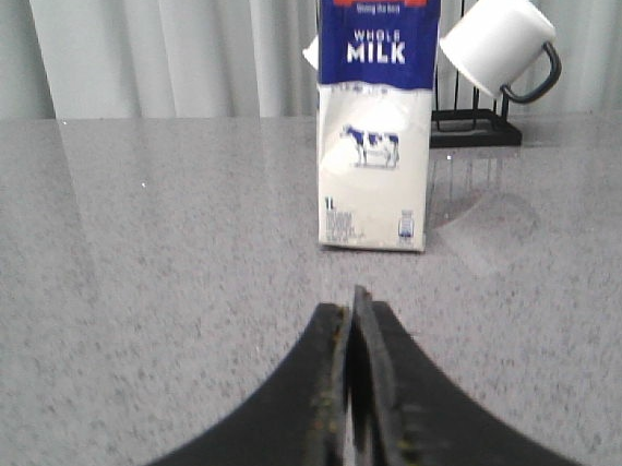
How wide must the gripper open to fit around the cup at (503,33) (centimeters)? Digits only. 11.3
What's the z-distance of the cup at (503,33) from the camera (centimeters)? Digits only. 52.8
